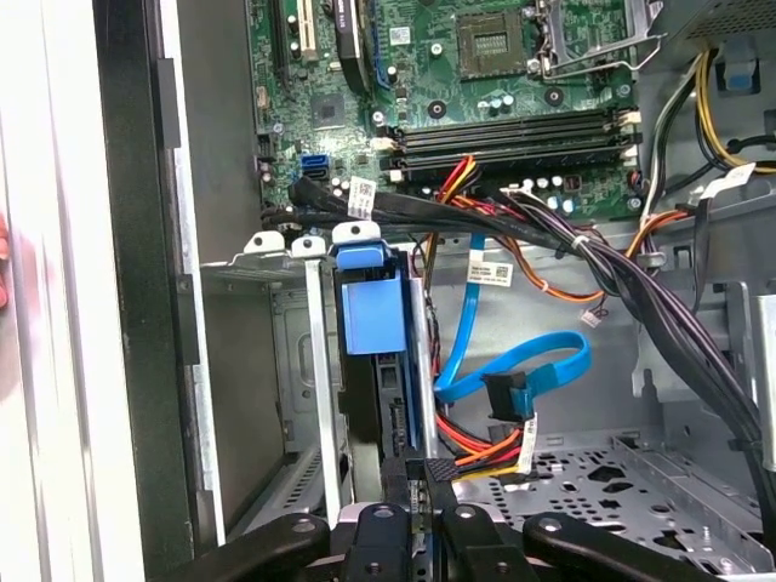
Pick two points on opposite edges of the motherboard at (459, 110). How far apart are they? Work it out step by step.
True size ≈ 23.9 cm
Endpoints: (256, 110), (634, 110)
Apparent size = 634 - 256 = 378 px
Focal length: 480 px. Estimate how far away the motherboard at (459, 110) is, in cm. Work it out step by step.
Depth = focal length · true size / apparent size = 480 · 23.9 / 378 = 30.3 cm
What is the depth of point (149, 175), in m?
0.162
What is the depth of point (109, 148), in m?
0.163
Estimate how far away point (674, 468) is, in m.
0.269
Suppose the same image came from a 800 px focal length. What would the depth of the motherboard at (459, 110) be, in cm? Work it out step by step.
Depth = focal length · true size / apparent size = 800 · 23.9 / 378 = 50.6 cm
